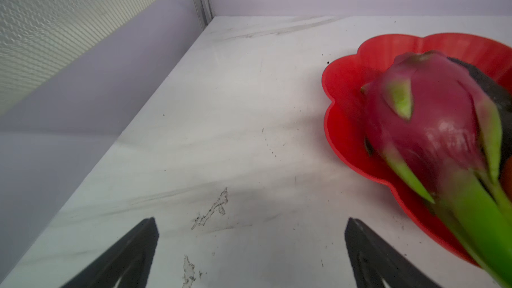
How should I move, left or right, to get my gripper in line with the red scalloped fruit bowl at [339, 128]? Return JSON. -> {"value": "right"}
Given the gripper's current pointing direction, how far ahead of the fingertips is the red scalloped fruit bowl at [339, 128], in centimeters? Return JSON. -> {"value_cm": 10.4}
